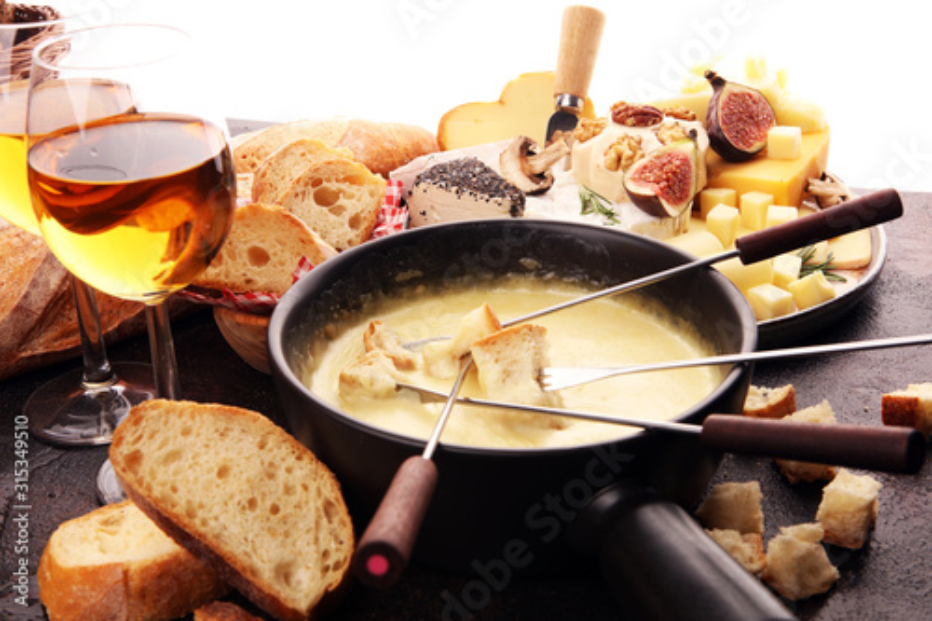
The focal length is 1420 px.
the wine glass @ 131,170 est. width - 3.5 inches
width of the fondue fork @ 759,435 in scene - 0.5 inches
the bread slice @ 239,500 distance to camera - 24.2 inches
